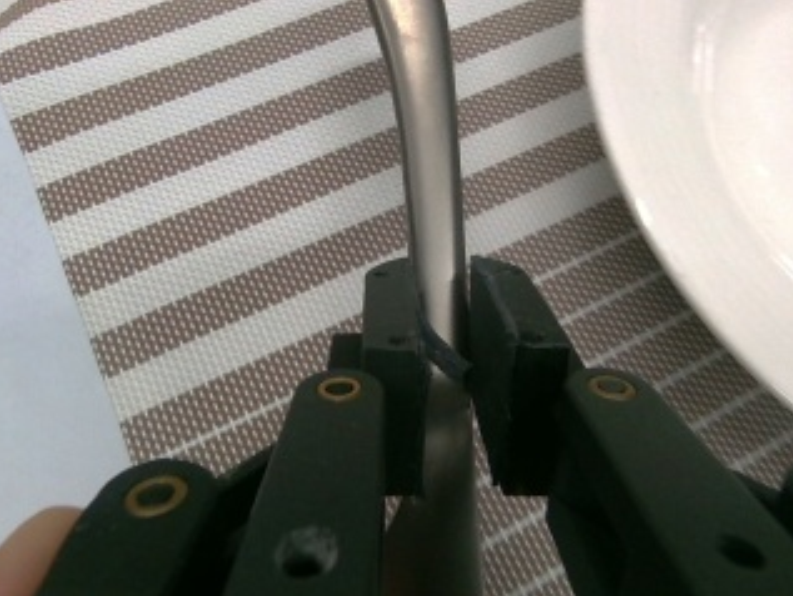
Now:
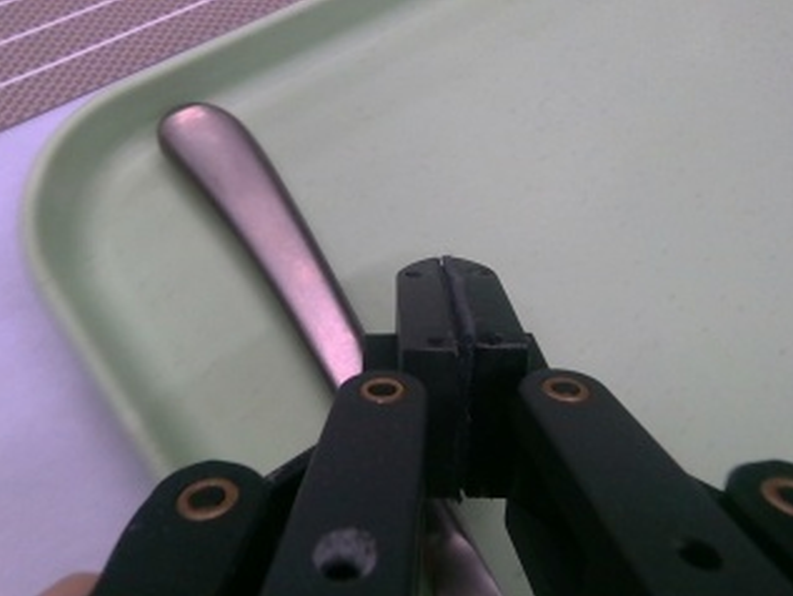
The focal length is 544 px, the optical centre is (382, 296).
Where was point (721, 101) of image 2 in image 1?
out of view
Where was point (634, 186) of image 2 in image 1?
out of view
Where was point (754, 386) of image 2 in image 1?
out of view
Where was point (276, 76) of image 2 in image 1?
out of view
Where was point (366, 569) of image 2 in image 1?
on the gripper
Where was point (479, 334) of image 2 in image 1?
on the gripper
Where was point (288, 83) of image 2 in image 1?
out of view
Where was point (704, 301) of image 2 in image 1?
out of view
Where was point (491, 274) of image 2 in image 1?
on the gripper
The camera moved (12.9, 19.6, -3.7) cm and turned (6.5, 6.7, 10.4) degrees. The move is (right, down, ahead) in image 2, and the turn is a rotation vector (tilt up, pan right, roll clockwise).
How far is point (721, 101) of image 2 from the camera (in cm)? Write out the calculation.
Match in image 1: out of view, so can't triangulate
Depth ≈ 14.6 cm
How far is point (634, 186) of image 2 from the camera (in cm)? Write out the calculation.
Match in image 1: out of view, so can't triangulate
Depth ≈ 13.2 cm
